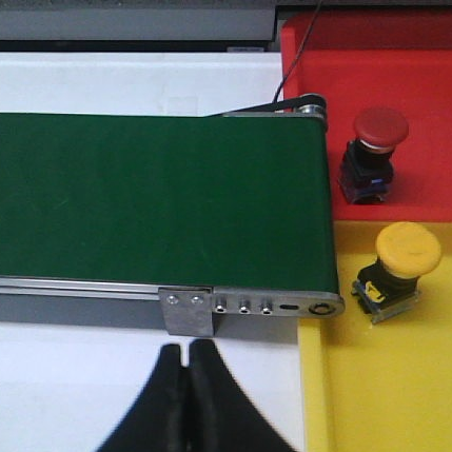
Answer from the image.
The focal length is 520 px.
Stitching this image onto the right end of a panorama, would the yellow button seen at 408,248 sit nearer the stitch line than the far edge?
No

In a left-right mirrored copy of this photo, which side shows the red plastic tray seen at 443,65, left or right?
Left

